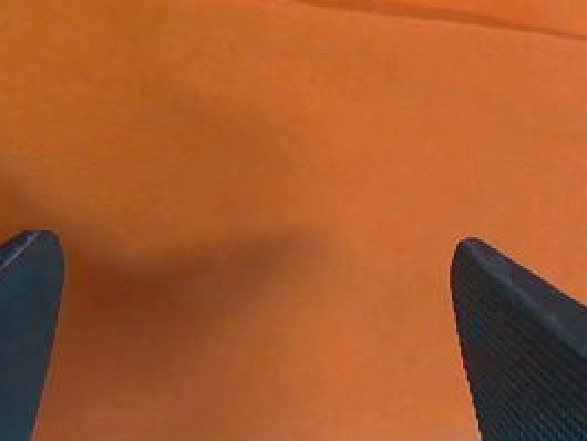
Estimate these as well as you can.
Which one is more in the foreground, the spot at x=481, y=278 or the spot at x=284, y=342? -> The spot at x=481, y=278
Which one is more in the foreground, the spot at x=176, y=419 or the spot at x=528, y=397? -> The spot at x=528, y=397
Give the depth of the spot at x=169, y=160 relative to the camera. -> 177 mm
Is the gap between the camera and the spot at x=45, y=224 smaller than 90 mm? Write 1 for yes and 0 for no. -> 0
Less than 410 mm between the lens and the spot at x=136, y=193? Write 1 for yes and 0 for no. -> 1
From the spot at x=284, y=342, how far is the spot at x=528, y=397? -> 93 mm
